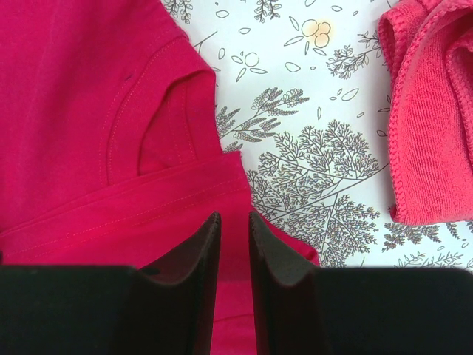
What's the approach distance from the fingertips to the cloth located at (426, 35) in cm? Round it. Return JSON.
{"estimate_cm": 5}

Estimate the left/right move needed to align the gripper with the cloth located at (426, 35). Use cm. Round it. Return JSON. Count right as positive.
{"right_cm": 9}

